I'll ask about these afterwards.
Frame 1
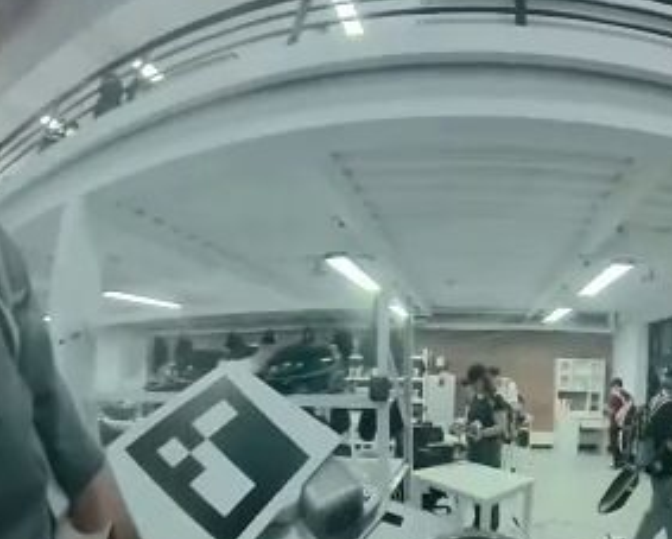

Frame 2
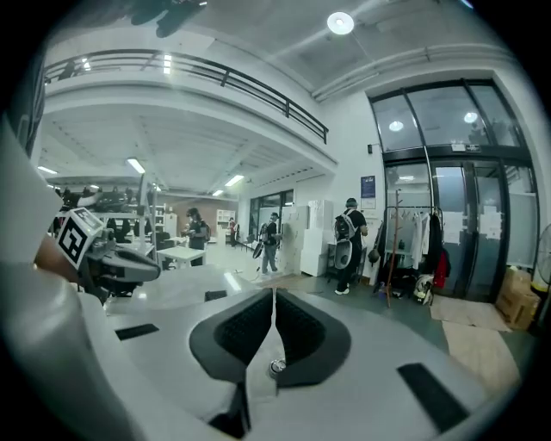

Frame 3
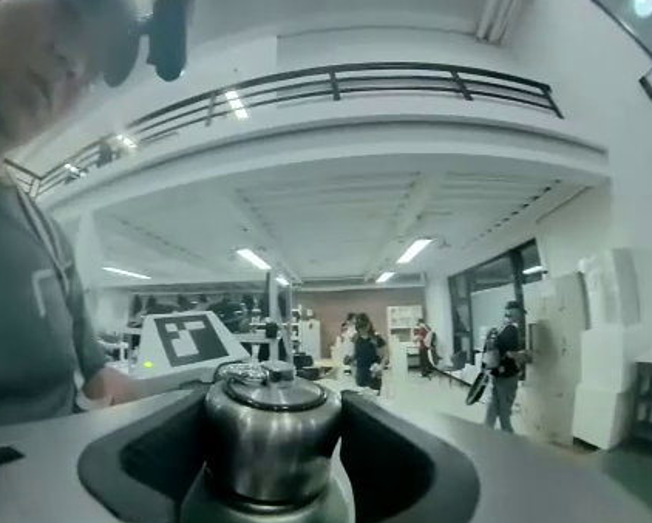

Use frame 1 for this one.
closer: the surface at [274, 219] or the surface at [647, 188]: The surface at [647, 188]
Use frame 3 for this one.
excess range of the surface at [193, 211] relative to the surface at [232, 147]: 0.89 m
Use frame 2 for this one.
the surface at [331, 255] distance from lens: 2.69 m
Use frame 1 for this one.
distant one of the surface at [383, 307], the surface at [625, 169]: The surface at [625, 169]
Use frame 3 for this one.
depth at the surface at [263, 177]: 1.78 m
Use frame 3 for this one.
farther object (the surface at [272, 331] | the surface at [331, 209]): The surface at [331, 209]
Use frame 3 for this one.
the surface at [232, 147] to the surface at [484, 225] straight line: 3.80 m
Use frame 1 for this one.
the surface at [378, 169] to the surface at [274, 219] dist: 1.31 m
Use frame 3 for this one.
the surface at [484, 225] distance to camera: 3.57 m
